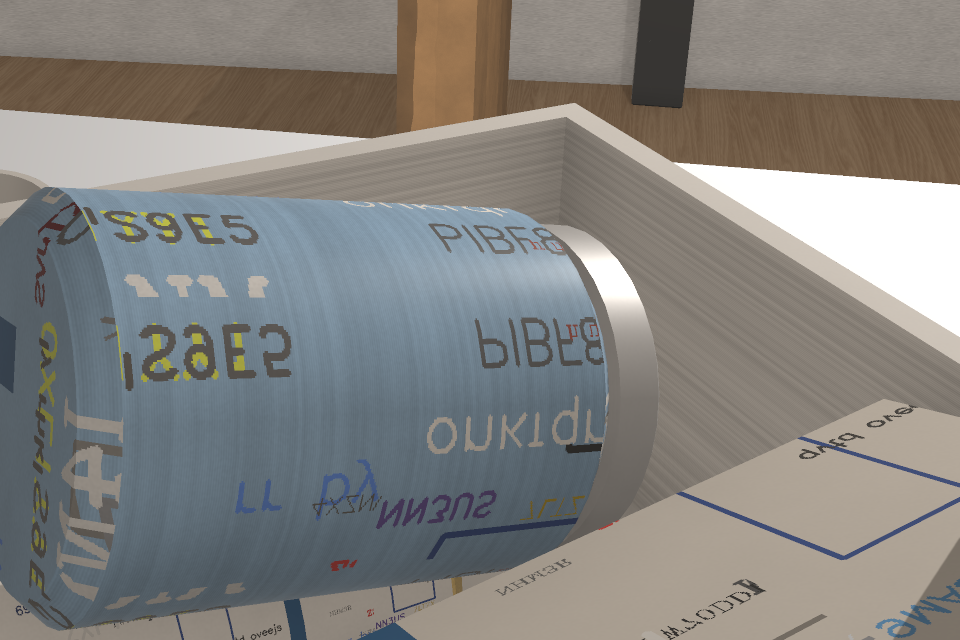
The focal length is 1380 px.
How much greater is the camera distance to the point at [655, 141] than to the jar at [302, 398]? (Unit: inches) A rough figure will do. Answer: 93 in, approximately.
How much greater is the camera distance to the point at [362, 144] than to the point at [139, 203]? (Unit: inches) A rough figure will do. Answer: 6 in, approximately.
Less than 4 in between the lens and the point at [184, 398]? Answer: nope
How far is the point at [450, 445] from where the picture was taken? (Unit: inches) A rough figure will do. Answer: Close to 11 in.
